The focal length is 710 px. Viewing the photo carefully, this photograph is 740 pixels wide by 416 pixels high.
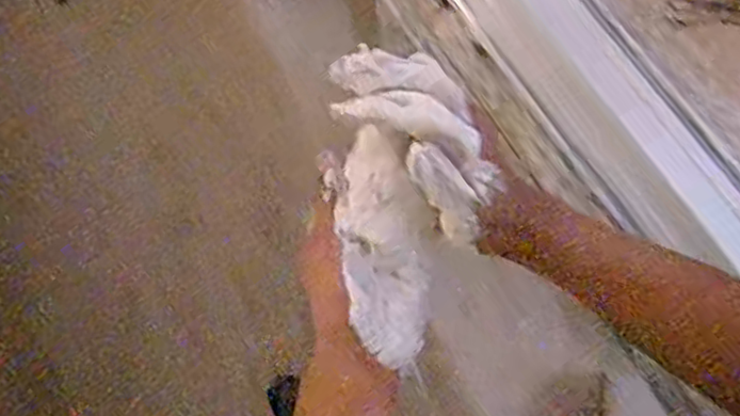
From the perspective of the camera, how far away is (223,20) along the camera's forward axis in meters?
1.983

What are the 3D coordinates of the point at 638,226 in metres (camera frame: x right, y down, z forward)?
(0.272, 0.019, 0.716)

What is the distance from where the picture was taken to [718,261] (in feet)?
2.229

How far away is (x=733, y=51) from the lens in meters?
0.845

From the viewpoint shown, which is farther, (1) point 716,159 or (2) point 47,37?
(2) point 47,37

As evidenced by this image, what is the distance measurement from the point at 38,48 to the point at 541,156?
5.651ft

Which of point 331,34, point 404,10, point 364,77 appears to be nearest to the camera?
point 364,77

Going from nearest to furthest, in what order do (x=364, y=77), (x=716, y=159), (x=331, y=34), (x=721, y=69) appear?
1. (x=364, y=77)
2. (x=716, y=159)
3. (x=721, y=69)
4. (x=331, y=34)

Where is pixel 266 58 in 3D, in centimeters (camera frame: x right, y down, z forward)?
(-29.8, -43.0, 202.8)

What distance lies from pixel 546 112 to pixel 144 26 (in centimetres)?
155.2

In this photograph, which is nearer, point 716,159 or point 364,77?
point 364,77

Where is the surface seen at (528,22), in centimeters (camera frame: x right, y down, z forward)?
(17.4, -20.3, 77.6)

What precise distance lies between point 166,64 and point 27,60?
39.0cm

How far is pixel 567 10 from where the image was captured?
786mm

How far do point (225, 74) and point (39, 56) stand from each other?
0.527 meters

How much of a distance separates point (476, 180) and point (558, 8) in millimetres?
447

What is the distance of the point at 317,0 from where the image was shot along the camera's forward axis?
1.851 m

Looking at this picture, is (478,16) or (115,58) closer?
(478,16)

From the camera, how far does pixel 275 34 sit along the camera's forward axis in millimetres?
1972

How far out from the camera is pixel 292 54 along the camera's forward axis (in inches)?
78.31

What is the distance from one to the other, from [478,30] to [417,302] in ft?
1.497

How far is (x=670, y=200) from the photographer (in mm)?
699

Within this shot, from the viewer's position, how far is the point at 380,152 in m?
0.423
